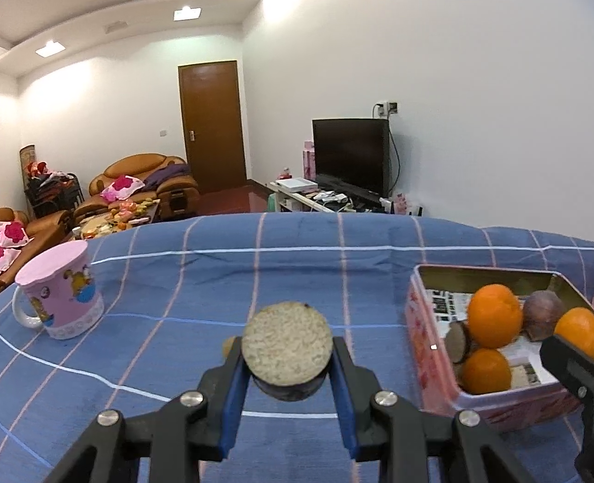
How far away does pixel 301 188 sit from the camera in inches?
82.25

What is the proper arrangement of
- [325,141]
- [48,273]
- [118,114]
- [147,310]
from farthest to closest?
1. [118,114]
2. [325,141]
3. [147,310]
4. [48,273]

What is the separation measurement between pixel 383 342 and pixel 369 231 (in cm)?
12.7

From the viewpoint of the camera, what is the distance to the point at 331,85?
6.450 ft

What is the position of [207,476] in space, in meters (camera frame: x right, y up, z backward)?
(-0.051, -0.133, -0.115)

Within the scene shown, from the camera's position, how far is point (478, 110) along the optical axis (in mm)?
978

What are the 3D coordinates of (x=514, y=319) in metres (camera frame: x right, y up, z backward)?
(0.150, -0.048, -0.146)

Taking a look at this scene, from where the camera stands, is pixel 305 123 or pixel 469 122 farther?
pixel 305 123

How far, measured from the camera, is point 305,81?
229.3 centimetres

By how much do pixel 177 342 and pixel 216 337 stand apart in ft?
0.122

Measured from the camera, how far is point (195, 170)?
4.005 m

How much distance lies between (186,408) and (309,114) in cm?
260.1

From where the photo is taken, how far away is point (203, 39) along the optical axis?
3.352m

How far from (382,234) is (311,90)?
2368 millimetres

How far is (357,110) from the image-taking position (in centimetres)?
177.3

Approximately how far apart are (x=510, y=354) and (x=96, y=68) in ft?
15.908

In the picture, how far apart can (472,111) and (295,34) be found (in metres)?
2.037

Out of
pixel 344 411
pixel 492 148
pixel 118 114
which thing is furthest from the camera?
pixel 118 114

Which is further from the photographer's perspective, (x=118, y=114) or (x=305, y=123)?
(x=118, y=114)

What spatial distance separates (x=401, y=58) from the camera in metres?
1.288

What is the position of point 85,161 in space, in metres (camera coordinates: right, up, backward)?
(-3.032, 1.272, -3.146)

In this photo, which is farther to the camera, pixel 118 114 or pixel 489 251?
pixel 118 114

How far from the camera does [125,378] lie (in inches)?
7.09
